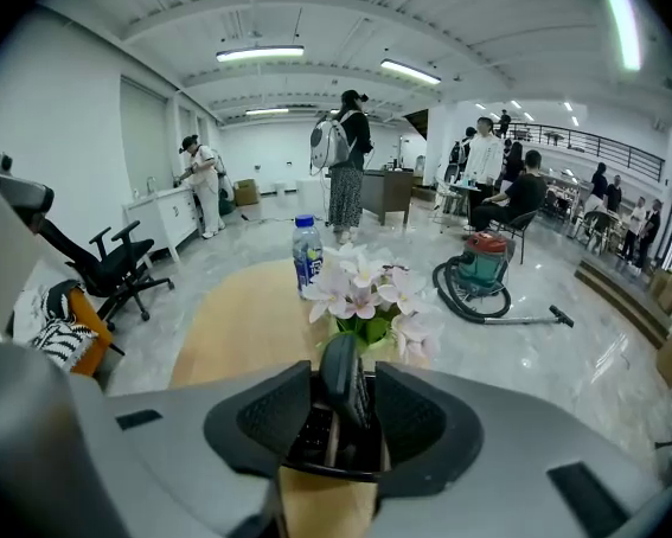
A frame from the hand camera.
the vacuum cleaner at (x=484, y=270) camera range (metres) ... 1.019
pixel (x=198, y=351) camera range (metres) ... 0.308
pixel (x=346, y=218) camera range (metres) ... 1.730
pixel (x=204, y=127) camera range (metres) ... 3.216
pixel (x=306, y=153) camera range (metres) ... 5.148
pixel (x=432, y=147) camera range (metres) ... 3.929
